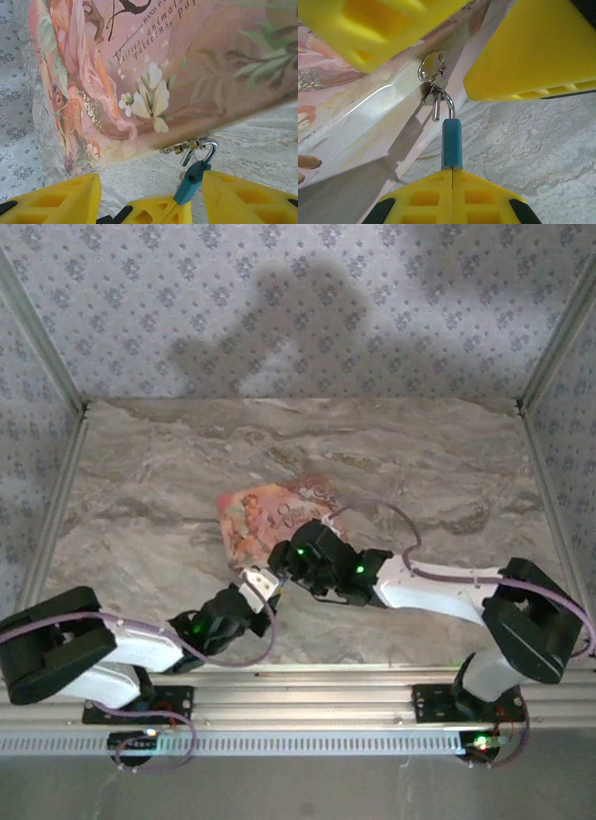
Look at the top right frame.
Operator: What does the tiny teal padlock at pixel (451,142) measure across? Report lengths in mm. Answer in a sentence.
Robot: The width across the tiny teal padlock at pixel (451,142) works out to 11 millimetres.
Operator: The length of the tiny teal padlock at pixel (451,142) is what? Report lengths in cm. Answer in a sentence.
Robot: In real life, the tiny teal padlock at pixel (451,142) is about 2.8 centimetres long.
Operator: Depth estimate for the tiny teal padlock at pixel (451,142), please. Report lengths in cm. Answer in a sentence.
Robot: Looking through the camera, the tiny teal padlock at pixel (451,142) is about 9.6 centimetres away.
